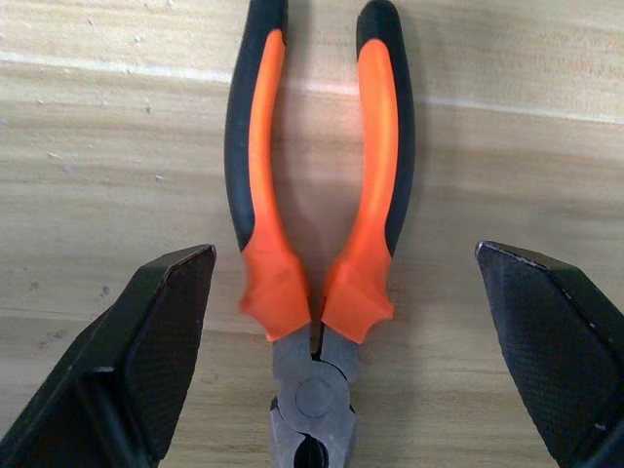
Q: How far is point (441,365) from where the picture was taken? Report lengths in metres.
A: 0.130 m.
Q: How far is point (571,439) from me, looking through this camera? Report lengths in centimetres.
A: 6.7 cm.
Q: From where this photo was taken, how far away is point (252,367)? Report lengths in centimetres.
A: 12.4 cm.
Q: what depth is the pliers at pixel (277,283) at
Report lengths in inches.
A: 4.1 in.
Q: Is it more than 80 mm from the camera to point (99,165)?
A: Yes.
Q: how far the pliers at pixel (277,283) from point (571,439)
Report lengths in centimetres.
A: 7.0 cm.
